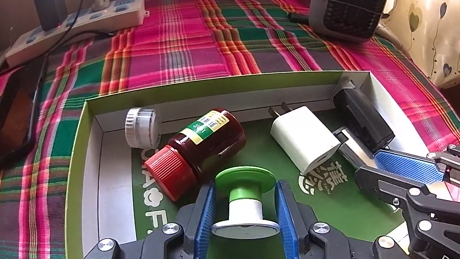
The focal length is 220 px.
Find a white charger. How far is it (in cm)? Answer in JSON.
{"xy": [302, 136], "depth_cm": 14.0}
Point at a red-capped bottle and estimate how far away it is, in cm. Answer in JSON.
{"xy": [195, 154], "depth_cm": 11.1}
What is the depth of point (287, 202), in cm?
9.6
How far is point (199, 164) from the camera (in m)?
0.111
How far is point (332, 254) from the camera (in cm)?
6.2
